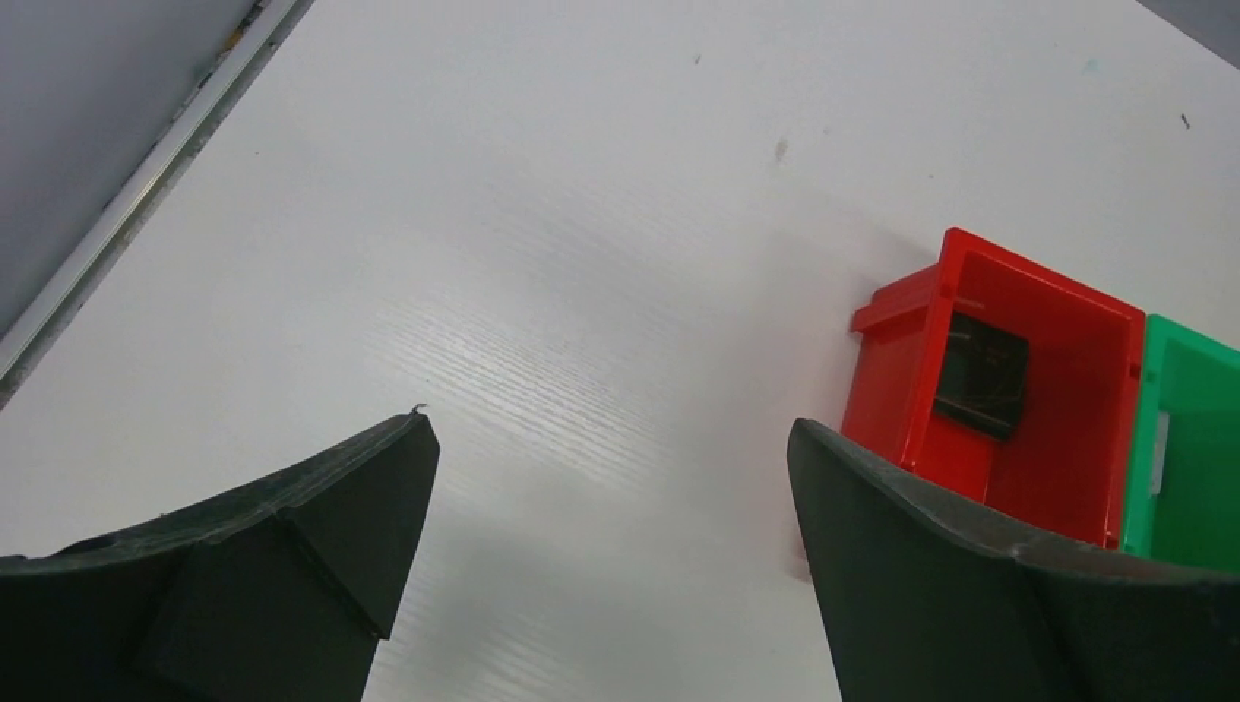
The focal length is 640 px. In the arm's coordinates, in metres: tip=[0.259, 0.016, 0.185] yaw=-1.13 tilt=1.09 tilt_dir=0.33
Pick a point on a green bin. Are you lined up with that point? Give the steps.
Green bin: pixel (1182, 505)
Where the gripper would land, going straight down: (550, 455)
Error right in the image ≈ 0.379 m
Error up in the image ≈ -0.025 m
Image right, in the arm's axes = (cos(yaw), sin(yaw)) = (cos(-1.13), sin(-1.13)) = (0.427, -0.904)
Image up, in the arm's axes = (-sin(yaw), cos(yaw)) = (0.904, 0.427)
Move = error right × image right + error up × image up = 0.379 × (0.427, -0.904) + (-0.025) × (0.904, 0.427) = (0.139, -0.353) m
New position = tip + move = (0.259, 0.016) + (0.139, -0.353) = (0.398, -0.337) m
Distance to move = √(0.139² + (-0.353)²) = 0.379 m
Lined up (within 0.02 m)? 0.379 ≥ 0.02, so no
